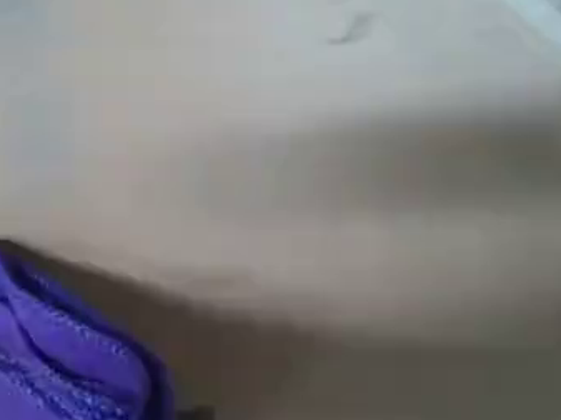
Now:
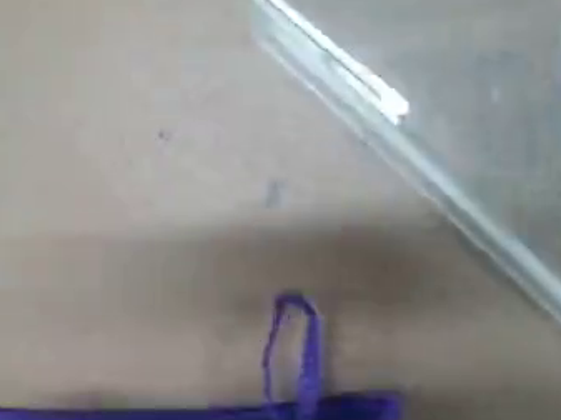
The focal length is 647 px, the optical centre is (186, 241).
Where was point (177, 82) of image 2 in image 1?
out of view
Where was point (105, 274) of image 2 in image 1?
[200, 114]
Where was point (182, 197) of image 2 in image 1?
[272, 36]
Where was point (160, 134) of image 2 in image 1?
out of view
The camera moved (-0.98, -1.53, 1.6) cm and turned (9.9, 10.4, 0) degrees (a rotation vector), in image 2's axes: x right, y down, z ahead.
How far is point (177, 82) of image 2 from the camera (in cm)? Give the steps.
In image 1: out of view, so can't triangulate
Estimated depth ≈ 19.4 cm
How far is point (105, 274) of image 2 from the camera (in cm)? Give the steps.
In image 1: (200, 114)
Lens distortion: small
Corrected for the turn = (200, 114) rotated by (-9.9, -10.4, 0) degrees = (82, 227)
Disparity in y = 227 - 274 = -47 px
Pixels from centre = 227 - 241 = -14 px
Depth = (focal length * move down - pixels from centre * move ahead) / disparity = (647 * (-1.53) - (-14) * 1.6) / (-47) = (-989.91 - (-22.4)) / (-47) = -967.51 / (-47) = 20.6 cm
